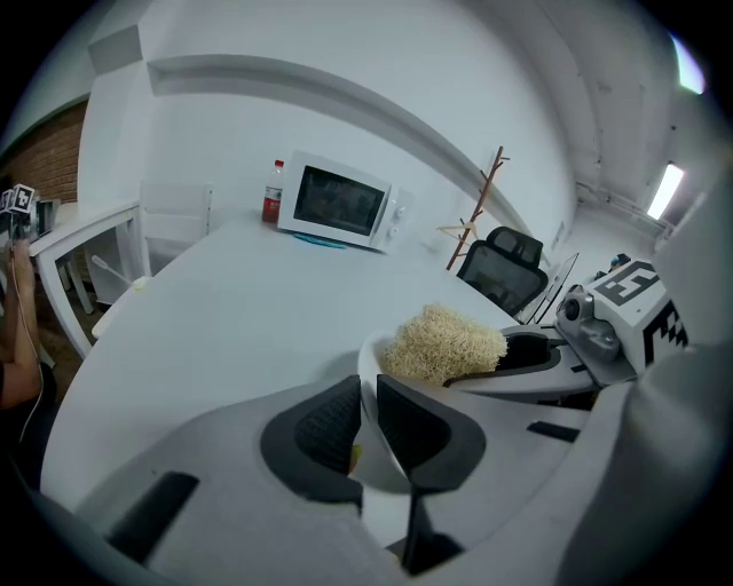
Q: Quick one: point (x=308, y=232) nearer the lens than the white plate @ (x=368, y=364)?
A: No
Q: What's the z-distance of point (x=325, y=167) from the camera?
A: 43.9 centimetres
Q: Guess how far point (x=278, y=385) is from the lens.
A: 13.2 centimetres
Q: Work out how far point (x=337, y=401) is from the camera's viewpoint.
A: 7.5 centimetres
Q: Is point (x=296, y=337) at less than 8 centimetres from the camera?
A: No
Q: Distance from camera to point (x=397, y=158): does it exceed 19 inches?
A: Yes
